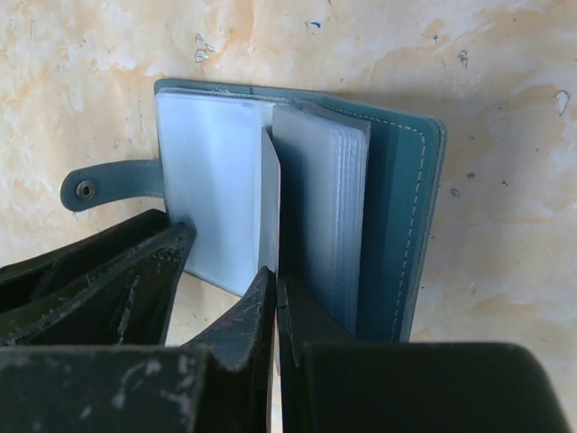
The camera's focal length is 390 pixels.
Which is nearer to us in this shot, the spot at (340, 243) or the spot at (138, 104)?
spot at (340, 243)
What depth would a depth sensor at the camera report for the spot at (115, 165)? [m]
0.203
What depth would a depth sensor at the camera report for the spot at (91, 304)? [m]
0.163
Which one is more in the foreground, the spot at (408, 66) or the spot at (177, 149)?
spot at (408, 66)
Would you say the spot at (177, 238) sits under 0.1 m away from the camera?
No
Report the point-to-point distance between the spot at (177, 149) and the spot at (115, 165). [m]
0.039
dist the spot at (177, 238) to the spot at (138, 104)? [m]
0.076
